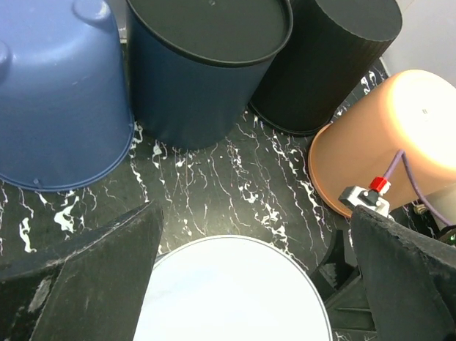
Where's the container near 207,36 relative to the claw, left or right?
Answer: Left
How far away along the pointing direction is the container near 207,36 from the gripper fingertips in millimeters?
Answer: 305 millimetres
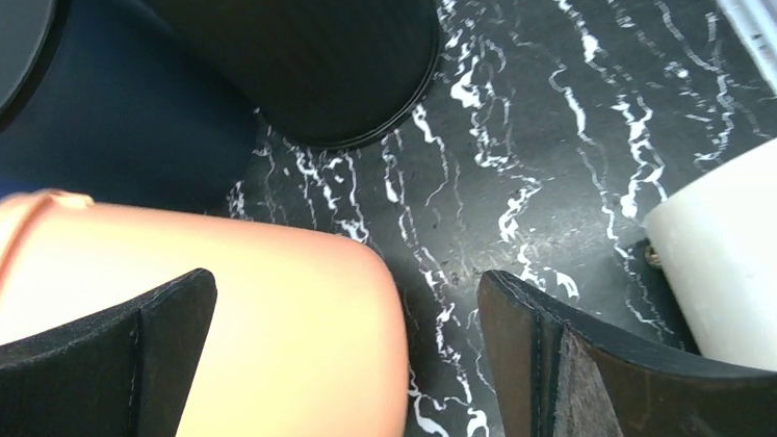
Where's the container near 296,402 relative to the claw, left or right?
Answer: Left
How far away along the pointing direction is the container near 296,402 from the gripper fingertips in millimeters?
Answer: 9 millimetres
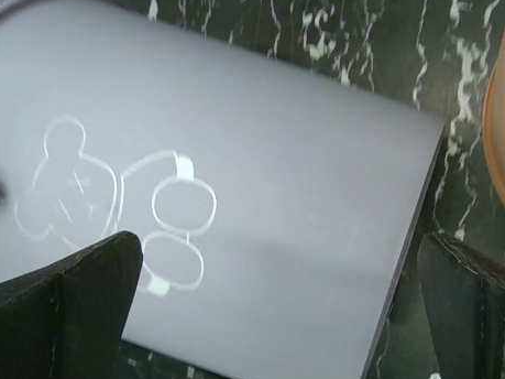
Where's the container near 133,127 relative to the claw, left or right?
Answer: Left
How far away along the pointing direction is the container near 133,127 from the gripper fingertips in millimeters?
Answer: 90 millimetres
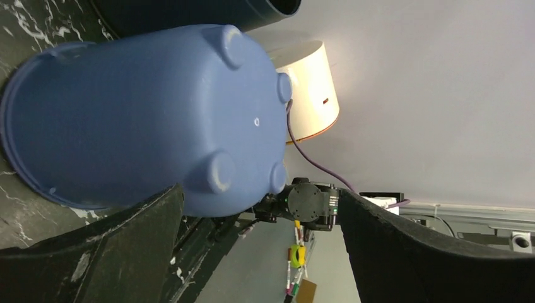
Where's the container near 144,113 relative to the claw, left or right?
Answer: Left
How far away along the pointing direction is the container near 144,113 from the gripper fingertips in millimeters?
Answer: 89 millimetres
